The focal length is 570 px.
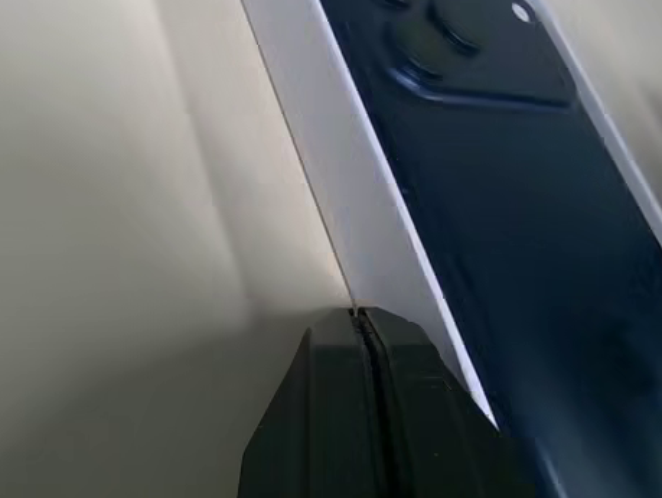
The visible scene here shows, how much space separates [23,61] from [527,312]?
0.102m

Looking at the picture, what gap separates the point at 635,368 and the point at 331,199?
0.071m

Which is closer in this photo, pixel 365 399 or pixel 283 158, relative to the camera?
pixel 365 399

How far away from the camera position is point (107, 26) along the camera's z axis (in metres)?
0.112

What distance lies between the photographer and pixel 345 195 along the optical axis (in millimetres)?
108

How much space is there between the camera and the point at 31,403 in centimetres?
7.6

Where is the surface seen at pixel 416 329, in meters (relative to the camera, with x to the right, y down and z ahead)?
(0.013, 0.013, 0.089)

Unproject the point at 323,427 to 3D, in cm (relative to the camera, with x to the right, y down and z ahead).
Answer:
(-0.1, 2.0, 6.3)

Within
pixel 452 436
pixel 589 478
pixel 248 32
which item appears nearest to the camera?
pixel 452 436

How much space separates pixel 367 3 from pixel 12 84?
73 millimetres

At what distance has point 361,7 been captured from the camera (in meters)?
0.123

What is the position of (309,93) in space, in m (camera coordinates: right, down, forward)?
(-0.004, -0.031, 0.114)

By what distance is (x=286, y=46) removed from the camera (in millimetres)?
119

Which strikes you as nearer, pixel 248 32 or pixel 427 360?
pixel 427 360

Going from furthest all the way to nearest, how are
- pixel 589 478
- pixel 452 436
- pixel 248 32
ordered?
pixel 248 32, pixel 589 478, pixel 452 436

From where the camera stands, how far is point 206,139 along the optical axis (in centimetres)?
11.2

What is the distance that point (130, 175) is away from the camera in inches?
3.91

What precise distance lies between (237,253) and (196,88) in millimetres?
37

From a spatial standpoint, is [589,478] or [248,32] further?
[248,32]

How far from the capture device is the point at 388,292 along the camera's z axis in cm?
10.1

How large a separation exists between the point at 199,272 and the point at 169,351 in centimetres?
1.6

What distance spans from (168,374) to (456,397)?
0.044 metres

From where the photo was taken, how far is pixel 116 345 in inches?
3.34
